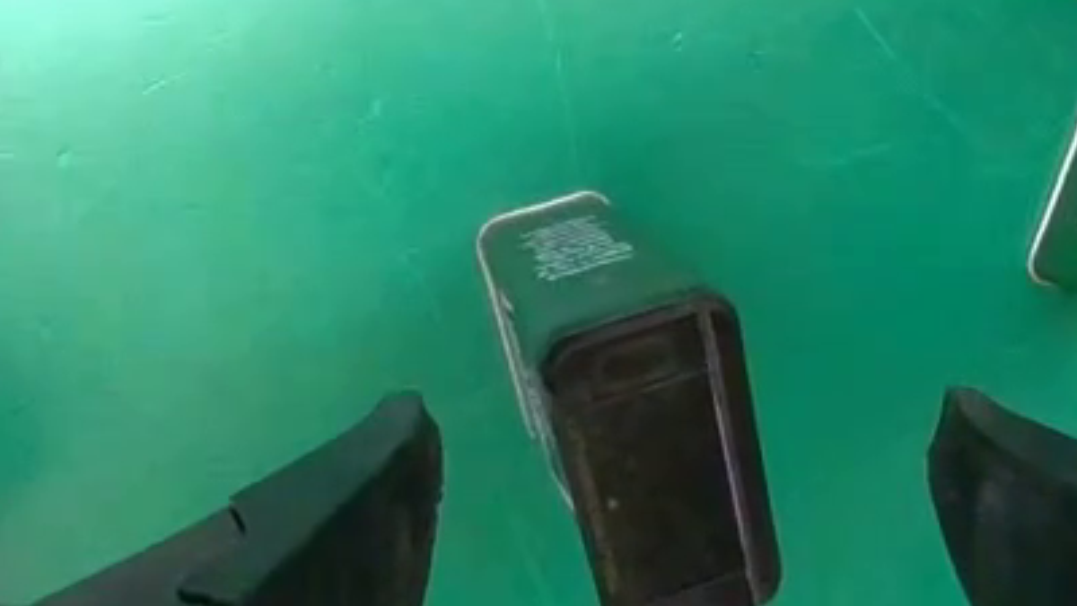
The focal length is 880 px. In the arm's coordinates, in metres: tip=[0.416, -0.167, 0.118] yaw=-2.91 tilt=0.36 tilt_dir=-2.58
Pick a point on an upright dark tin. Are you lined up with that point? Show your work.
Upright dark tin: at (636, 418)
Spot straight below the gripper: (623, 382)
Offset right in the image ≈ 0.002 m
Offset up in the image ≈ -0.006 m
Image right, in the arm's axes = (cos(yaw), sin(yaw)) = (cos(-2.91), sin(-2.91)) = (-0.973, -0.230)
Image up, in the arm's axes = (-sin(yaw), cos(yaw)) = (0.230, -0.973)
Move = offset right × image right + offset up × image up = 0.002 × (-0.973, -0.230) + (-0.006) × (0.230, -0.973) = (-0.003, 0.005) m
New position = tip + move = (0.416, -0.167) + (-0.003, 0.005) = (0.413, -0.162) m
Length of the move = √((-0.003)² + 0.005²) = 0.006 m
Lined up (within 0.02 m)? 0.006 < 0.02, so yes
